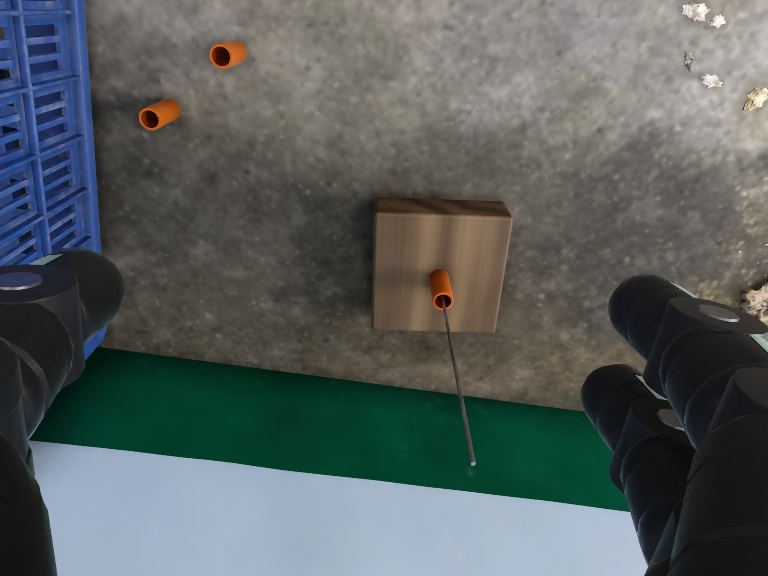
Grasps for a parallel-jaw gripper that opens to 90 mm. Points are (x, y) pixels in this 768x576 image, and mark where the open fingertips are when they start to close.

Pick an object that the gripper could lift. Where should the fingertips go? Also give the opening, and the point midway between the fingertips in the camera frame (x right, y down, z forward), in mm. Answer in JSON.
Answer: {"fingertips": [[151, 86], [180, 134]], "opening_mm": 38, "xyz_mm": [-167, -136, 398]}

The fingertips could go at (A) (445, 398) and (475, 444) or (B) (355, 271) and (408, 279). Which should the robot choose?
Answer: A

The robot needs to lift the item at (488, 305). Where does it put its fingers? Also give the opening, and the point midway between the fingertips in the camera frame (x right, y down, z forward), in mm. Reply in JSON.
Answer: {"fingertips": [[441, 418], [487, 420]], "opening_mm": 25, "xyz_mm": [44, 71, 282]}

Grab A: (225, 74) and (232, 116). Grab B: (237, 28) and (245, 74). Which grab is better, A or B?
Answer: B

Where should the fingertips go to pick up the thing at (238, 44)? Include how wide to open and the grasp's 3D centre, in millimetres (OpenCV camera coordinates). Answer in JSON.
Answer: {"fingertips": [[223, 24], [243, 79]], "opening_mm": 38, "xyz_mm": [-110, -172, 378]}

